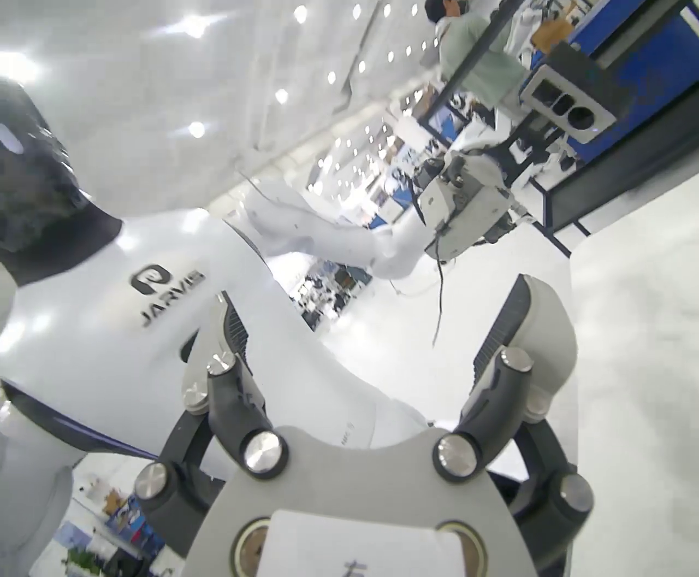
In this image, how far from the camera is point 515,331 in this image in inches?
3.19

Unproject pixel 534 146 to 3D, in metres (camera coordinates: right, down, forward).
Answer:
(0.159, -0.116, 0.230)

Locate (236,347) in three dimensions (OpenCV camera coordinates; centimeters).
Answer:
(-4.4, 2.6, 9.3)

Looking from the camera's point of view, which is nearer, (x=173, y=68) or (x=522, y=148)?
(x=522, y=148)

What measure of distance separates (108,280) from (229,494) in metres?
0.297

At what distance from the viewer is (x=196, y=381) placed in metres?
0.082

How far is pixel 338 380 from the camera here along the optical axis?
40.3cm

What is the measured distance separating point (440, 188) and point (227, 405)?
0.580 feet

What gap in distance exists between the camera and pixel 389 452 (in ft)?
0.187

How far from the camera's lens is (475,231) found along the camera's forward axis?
19.0 cm

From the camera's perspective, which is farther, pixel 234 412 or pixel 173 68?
pixel 173 68

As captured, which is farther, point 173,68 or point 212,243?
point 173,68

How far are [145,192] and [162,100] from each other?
1.267 meters

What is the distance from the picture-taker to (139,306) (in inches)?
9.33

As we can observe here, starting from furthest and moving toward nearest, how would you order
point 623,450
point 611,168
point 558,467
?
point 611,168 → point 623,450 → point 558,467

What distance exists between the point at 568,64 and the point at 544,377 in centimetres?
19.8

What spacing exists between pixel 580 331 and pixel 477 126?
0.320 m

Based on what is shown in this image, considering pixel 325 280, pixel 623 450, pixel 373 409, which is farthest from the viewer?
pixel 325 280

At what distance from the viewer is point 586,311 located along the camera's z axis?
1.231 feet

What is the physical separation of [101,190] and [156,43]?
176.8cm

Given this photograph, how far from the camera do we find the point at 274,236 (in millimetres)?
448

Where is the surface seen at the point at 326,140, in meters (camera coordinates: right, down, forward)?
(-0.670, -2.956, 5.676)

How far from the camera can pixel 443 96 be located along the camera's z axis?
3.363ft
